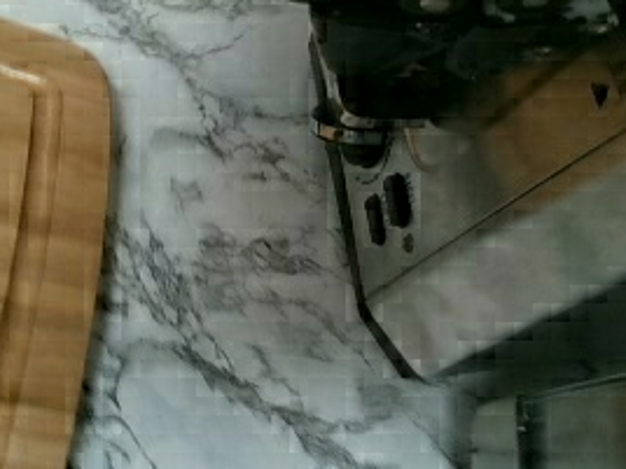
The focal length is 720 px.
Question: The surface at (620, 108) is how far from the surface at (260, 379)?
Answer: It's about 15.1 centimeters.

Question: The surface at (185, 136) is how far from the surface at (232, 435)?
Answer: It's about 11.1 centimeters.

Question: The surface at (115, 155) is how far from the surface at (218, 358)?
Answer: It's about 8.3 centimeters.

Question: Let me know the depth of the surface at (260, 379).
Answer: The camera is 24.8 centimeters from the surface at (260, 379).

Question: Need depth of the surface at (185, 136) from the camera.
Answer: Approximately 27.1 centimeters.

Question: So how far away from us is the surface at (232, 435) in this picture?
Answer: About 23.8 centimeters from the camera.

